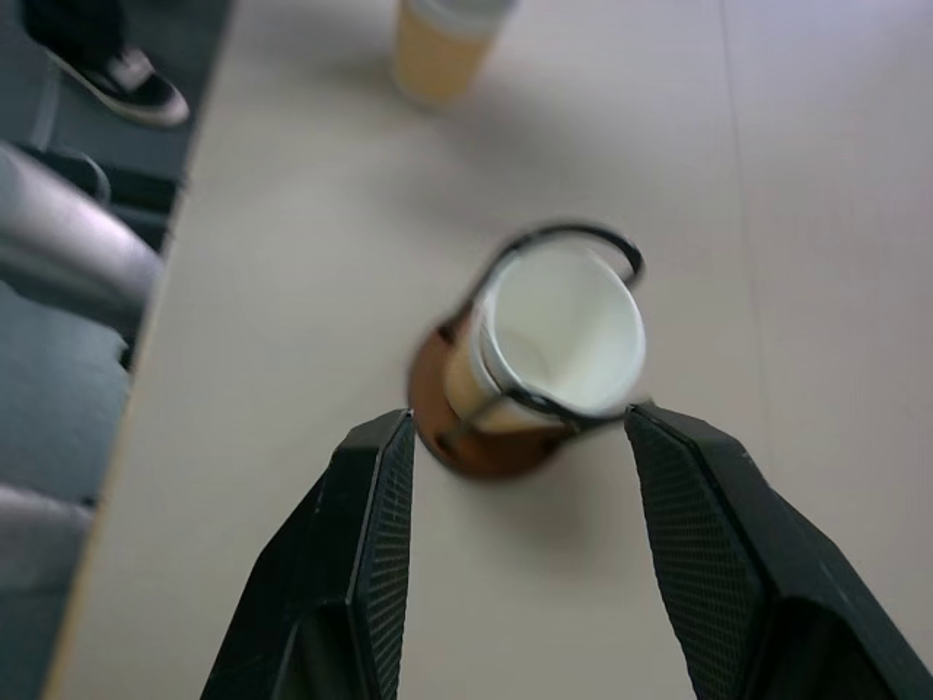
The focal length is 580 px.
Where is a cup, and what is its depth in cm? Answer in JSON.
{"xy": [569, 321], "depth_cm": 28.8}
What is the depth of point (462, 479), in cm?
31.7
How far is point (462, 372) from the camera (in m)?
0.274
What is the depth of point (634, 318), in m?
0.259
